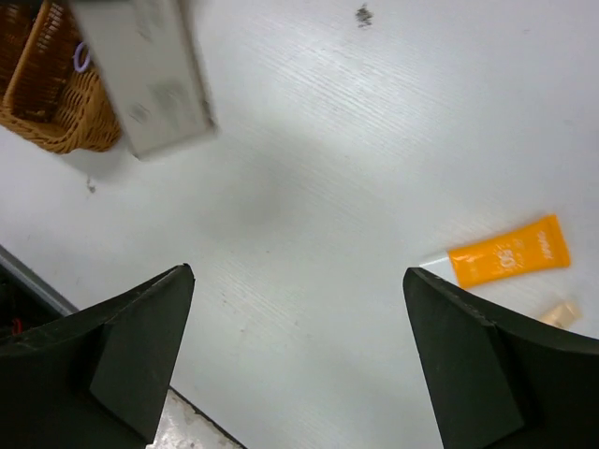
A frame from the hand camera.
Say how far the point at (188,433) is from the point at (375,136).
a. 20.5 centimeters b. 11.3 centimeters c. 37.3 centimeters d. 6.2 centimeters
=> c. 37.3 centimeters
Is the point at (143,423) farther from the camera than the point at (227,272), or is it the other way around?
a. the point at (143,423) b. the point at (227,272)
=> b. the point at (227,272)
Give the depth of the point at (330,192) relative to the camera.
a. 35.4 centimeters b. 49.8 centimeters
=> a. 35.4 centimeters
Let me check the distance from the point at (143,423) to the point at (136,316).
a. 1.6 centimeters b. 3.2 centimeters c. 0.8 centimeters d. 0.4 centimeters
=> b. 3.2 centimeters
